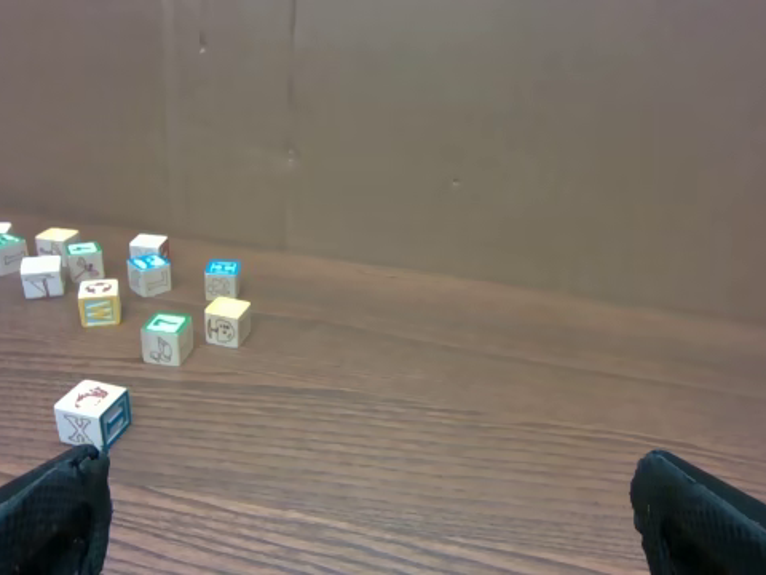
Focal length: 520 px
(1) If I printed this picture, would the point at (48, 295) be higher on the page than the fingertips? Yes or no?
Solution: Yes.
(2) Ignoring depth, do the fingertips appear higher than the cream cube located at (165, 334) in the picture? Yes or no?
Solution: No.
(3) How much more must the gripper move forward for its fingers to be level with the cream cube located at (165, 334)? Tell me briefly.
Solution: Estimated 28 centimeters.
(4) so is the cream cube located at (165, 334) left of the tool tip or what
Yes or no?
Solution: yes
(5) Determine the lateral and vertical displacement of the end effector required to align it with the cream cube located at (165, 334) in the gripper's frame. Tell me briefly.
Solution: Move 17 centimeters left and 13 centimeters down.
